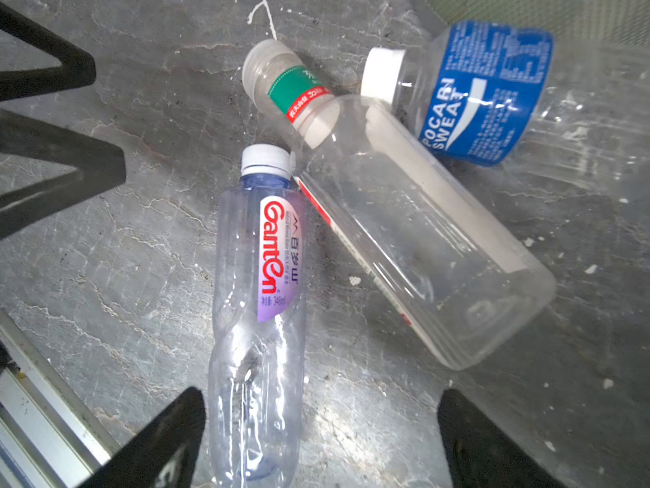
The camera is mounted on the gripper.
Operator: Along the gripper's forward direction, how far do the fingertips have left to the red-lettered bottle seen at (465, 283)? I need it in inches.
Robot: Still 1.3 inches.
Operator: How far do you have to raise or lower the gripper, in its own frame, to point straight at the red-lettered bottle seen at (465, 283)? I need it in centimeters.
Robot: Move 2.1 centimeters up.
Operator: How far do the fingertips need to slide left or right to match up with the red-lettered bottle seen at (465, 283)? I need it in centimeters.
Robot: 6.2 centimeters right, more or less.
